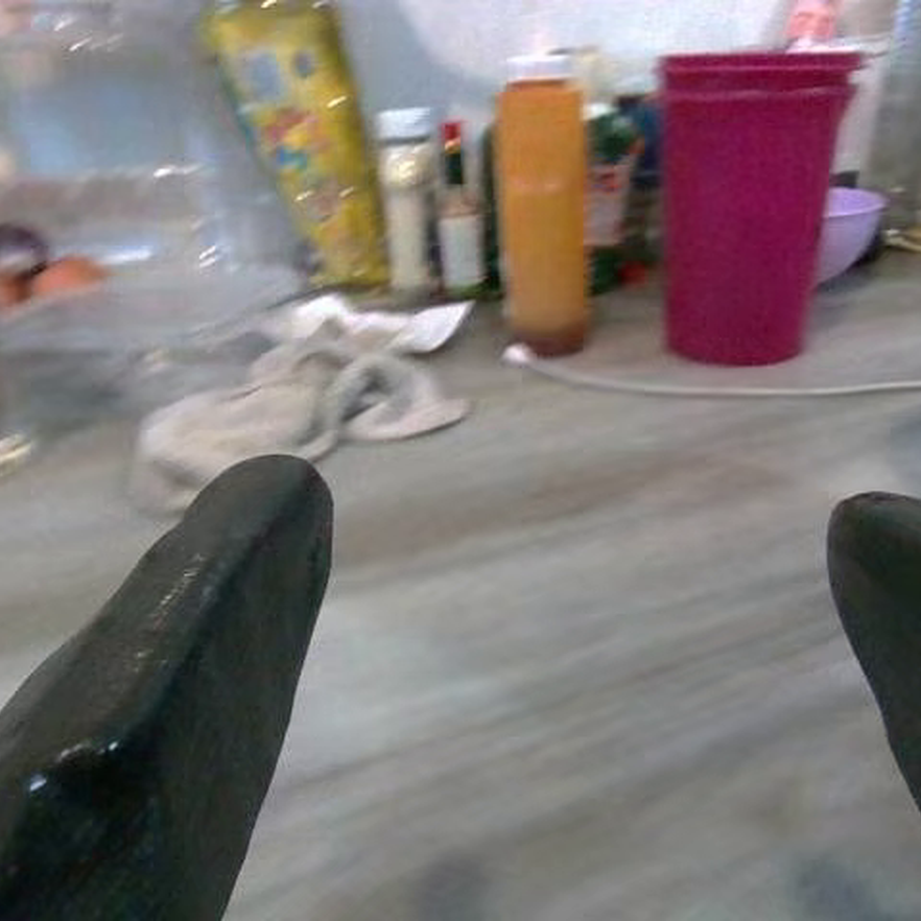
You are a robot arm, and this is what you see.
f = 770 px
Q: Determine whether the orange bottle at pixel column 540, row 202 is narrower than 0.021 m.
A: No.
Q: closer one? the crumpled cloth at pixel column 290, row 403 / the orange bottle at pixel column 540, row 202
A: The crumpled cloth, by the look of it.
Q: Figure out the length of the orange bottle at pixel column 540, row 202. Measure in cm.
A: That's around 16.1 cm.
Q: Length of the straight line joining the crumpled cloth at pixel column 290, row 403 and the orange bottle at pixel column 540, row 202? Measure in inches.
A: roughly 7.1 in
